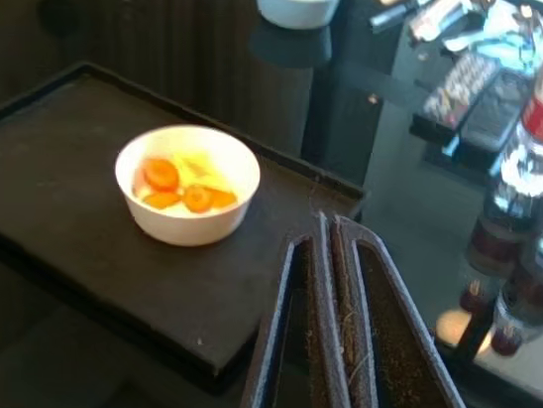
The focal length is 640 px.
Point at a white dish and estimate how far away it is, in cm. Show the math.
Position in the image: (182, 227)
Edge pixels: (117, 185), (258, 185)
Apparent size = 258 - 117 = 141 px
Physical size: about 11.9 cm
Distance = focal length * physical size / apparent size = 640 * 11.9 / 141 = 54.0 cm
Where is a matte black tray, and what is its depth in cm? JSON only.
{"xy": [15, 180], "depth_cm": 56.9}
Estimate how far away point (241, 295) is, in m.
0.505
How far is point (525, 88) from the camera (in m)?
0.752
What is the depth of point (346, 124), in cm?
69.2
